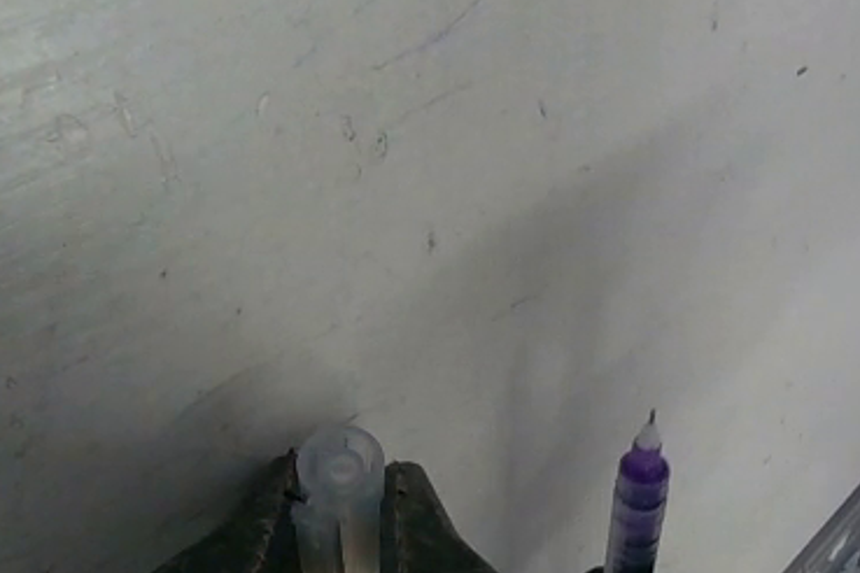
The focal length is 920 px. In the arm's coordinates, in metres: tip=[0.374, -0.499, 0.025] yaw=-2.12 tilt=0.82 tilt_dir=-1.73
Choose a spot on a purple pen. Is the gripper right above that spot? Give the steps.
Purple pen: at (639, 501)
Going straight down, the gripper lands at: (316, 457)
Gap right in the picture ~ 0.047 m
Gap up in the picture ~ -0.017 m
Picture right, in the arm's axes = (cos(yaw), sin(yaw)) = (cos(-2.12), sin(-2.12)) = (-0.522, -0.853)
Picture up, in the arm's axes = (-sin(yaw), cos(yaw)) = (0.853, -0.522)
Move = gap right * picture right + gap up * picture up = 0.047 * (-0.522, -0.853) + (-0.017) * (0.853, -0.522) = (-0.039, -0.031) m
Target = tip + move = (0.374, -0.499) + (-0.039, -0.031) = (0.335, -0.530) m
Length of the move = sqrt((-0.039)**2 + (-0.031)**2) = 0.050 m
Lined up (within 0.02 m)? 0.050 >= 0.02, so no
